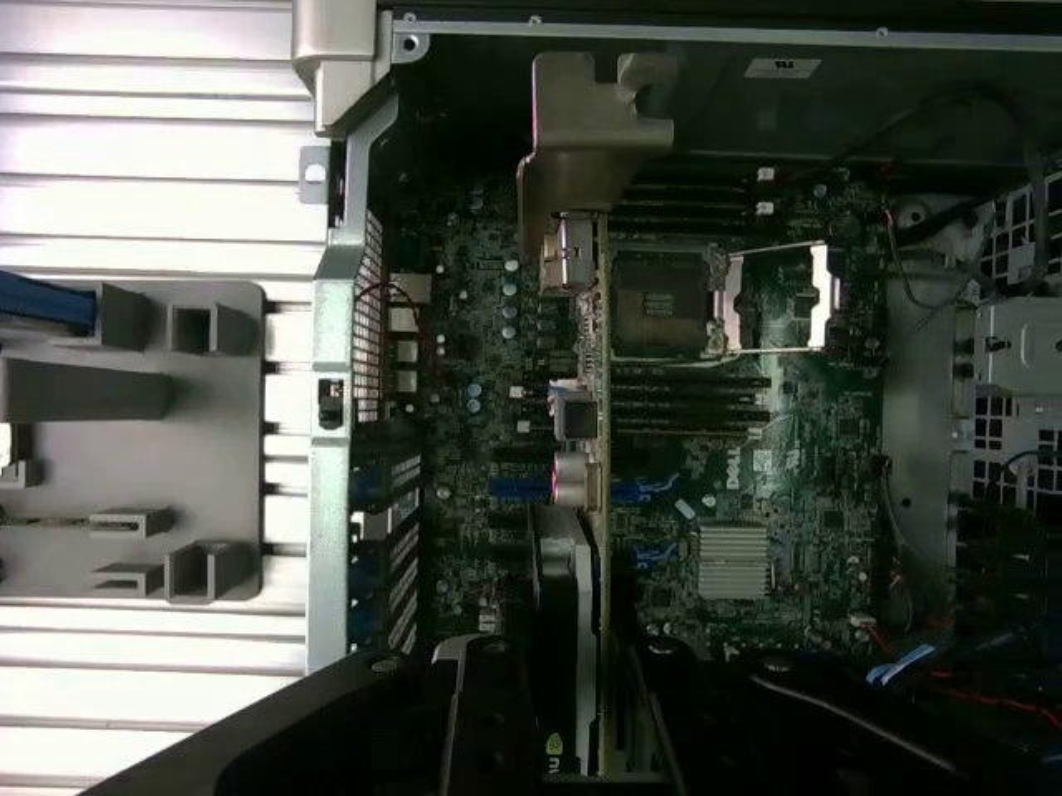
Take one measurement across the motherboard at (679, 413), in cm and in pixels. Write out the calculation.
True size ≈ 28.9 cm
Opposite edges: (418, 418), (879, 410)
Size in the image = √((879 − 418)² + (418 − 410)²) = 461 px
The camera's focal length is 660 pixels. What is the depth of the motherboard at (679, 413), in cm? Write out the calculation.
Distance = focal length × true size ÷ size in the image = 660 × 28.9 ÷ 461 = 41.4 cm
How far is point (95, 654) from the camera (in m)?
0.43
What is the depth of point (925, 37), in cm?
26.0
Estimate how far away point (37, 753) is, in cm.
43.4
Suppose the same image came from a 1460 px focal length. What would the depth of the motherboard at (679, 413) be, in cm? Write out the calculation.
Distance = focal length × true size ÷ size in the image = 1460 × 28.9 ÷ 461 = 91.5 cm
